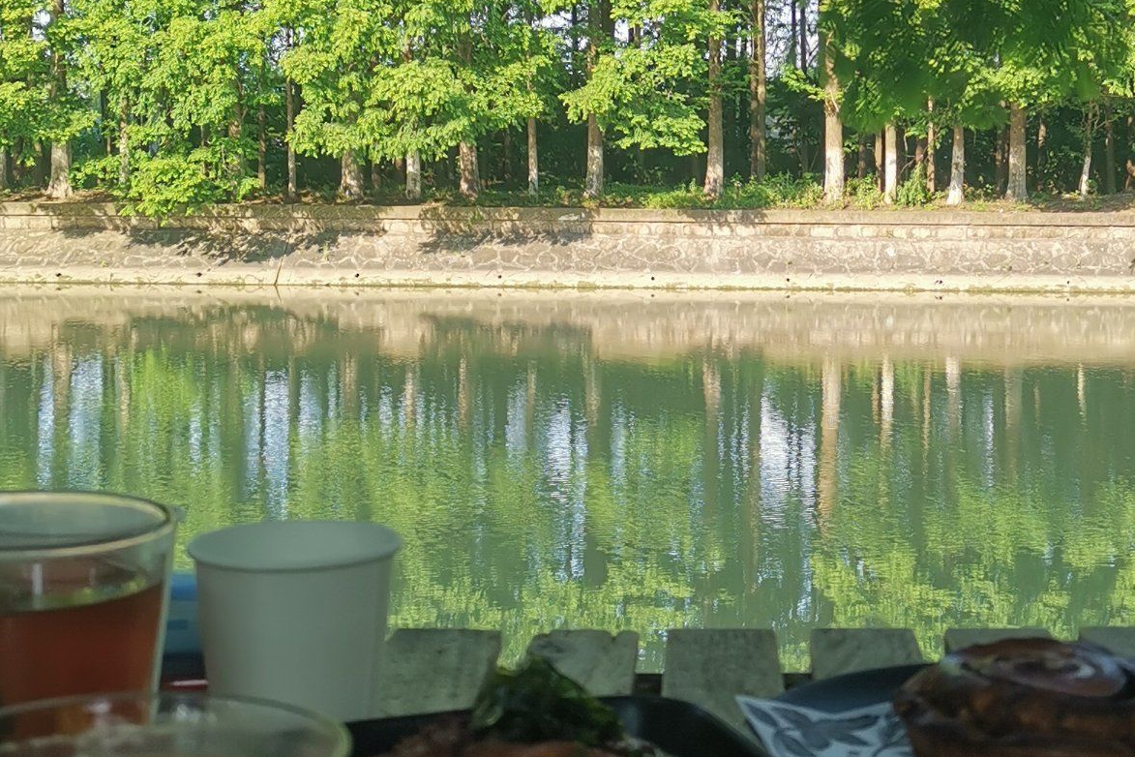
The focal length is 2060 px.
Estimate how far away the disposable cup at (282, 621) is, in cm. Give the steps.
Endpoints: (188, 545), (401, 545)
True size: about 7.5 cm
Apparent size = 401 - 188 = 213 px
Depth = focal length * true size / apparent size = 2060 * 7.5 / 213 = 72.5 cm
